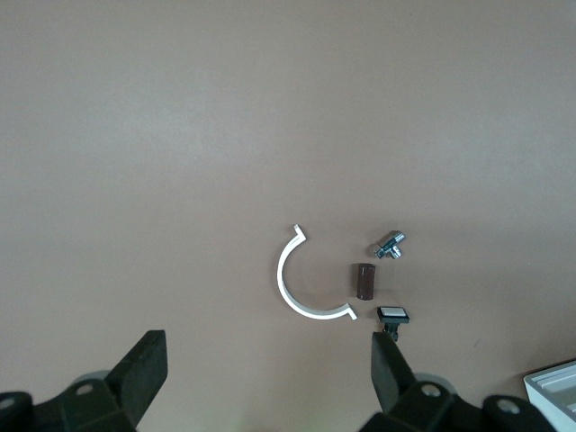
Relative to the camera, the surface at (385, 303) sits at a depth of 65 centimetres.
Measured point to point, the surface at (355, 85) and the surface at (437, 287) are 39 centimetres apart.
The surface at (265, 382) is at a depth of 67 centimetres.
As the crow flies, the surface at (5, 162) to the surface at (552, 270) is 100 centimetres.
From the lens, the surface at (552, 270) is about 64 centimetres away.
